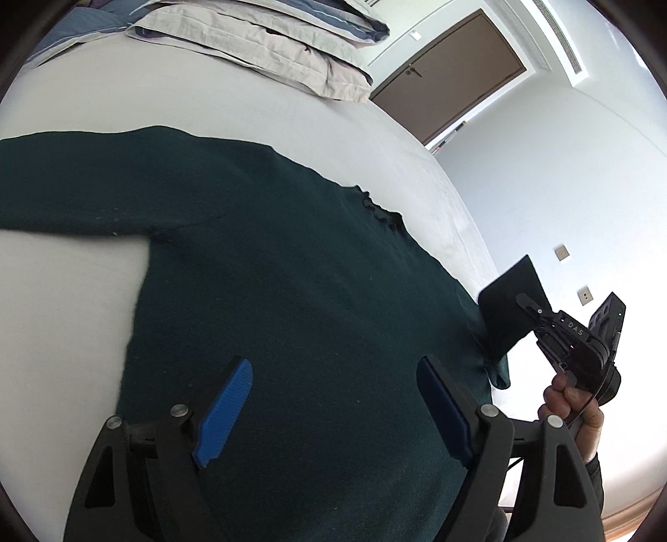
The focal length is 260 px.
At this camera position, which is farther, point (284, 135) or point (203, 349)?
point (284, 135)

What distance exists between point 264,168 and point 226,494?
0.945ft

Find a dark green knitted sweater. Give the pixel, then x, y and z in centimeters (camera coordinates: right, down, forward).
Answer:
(267, 292), at (-5.0, 0.2, 18.6)

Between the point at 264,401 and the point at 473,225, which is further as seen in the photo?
the point at 473,225

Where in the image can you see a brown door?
[450, 75]

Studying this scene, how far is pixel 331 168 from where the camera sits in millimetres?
372

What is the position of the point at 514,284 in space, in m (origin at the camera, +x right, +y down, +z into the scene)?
(0.304, -0.010, 0.356)

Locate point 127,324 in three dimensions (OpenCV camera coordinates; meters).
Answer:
(-0.128, 0.021, 0.120)

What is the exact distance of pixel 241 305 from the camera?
0.17 m

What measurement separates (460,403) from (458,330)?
1.067 ft

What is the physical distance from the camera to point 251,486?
112 millimetres

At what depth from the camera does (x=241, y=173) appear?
0.742ft

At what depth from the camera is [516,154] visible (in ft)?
4.79

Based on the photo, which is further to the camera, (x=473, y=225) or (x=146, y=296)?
(x=473, y=225)

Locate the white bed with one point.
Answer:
(63, 334)

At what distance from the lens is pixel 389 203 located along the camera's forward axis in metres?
0.45

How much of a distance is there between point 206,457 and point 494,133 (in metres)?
2.61

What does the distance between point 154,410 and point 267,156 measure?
0.27 m

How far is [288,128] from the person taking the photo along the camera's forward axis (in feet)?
1.17

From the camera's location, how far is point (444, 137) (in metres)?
2.12
